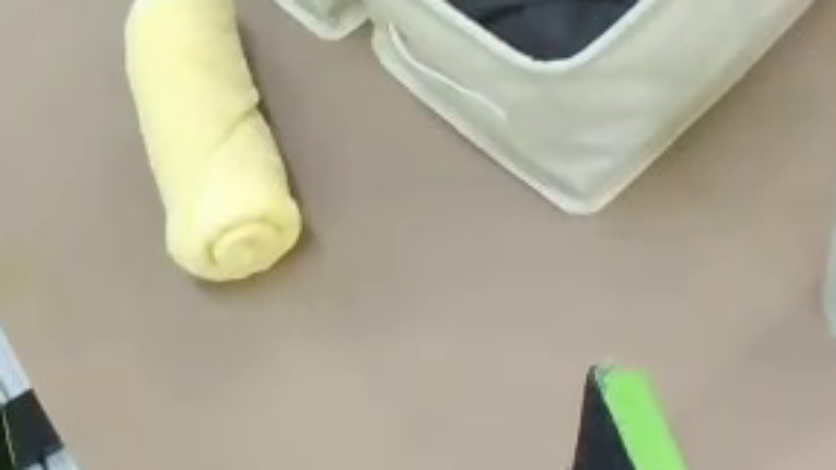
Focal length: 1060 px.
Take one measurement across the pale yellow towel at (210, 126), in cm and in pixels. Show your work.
True size ≈ 7.8 cm
Opposite edges: (146, 147), (260, 110)
Size in the image = sqrt((260 - 146)^2 + (147 - 110)^2) = 120 px
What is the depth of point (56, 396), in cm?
67.9
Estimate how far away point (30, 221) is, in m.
0.775
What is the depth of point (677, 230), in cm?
58.9
